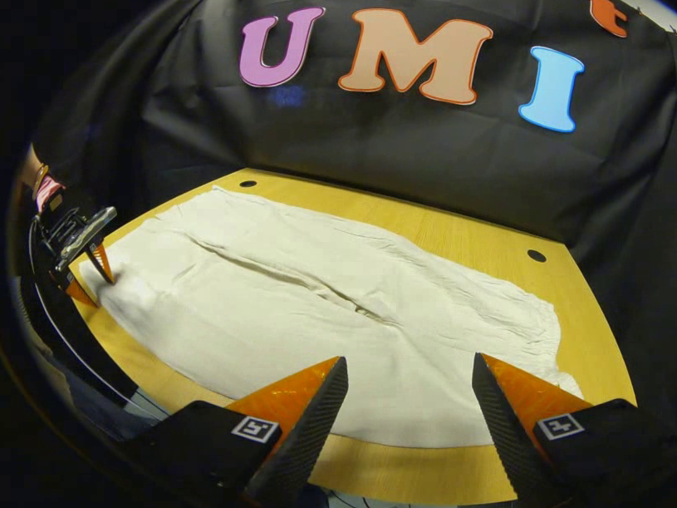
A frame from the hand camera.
Query: Find the distance between the trousers at (326,333) and the camera. [centimetres] Reply in plain English.
Result: Seen from the camera, the trousers at (326,333) lies at a depth of 31.2 cm.
Query: How far back from the lens is the table at (459,234) (centimetres)? Reply in plain English.
Result: Measured from the camera, the table at (459,234) is 58.1 cm away.
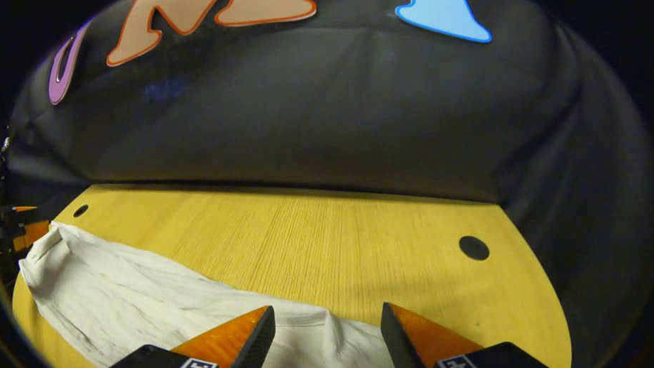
Query: Find the distance between the trousers at (155,302) and the camera. [centimetres] Reply in plain English.
Result: Seen from the camera, the trousers at (155,302) lies at a depth of 15.0 cm.
Query: How far back from the lens is the yellow wooden desk at (326,246) (centimetres)? Reply in plain English.
Result: Measured from the camera, the yellow wooden desk at (326,246) is 28.4 cm away.
